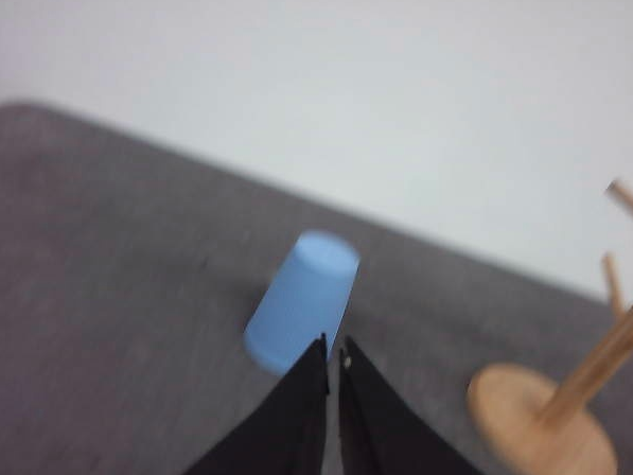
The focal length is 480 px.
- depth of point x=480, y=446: 17 inches
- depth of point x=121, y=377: 14 inches
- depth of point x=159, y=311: 17 inches
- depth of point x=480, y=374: 20 inches
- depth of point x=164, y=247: 21 inches
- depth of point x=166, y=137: 30 inches
